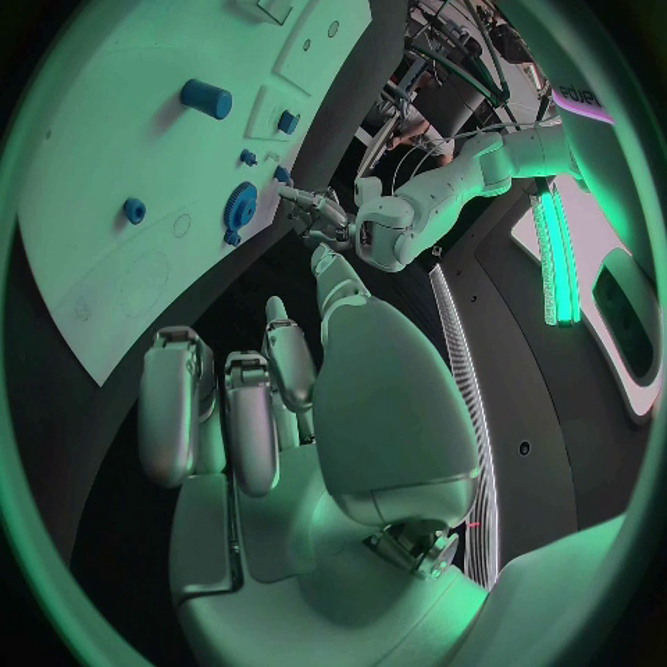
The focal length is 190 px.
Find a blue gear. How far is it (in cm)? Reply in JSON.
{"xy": [242, 204], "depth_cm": 21.3}
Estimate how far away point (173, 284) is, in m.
0.18
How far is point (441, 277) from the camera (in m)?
2.32
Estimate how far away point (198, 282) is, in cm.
24.7
